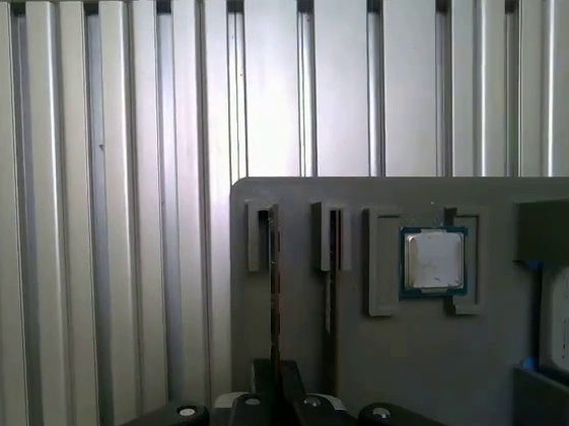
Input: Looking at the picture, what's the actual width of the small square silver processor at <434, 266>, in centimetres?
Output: Around 3.1 cm.
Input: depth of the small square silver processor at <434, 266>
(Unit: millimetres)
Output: Around 208 mm.
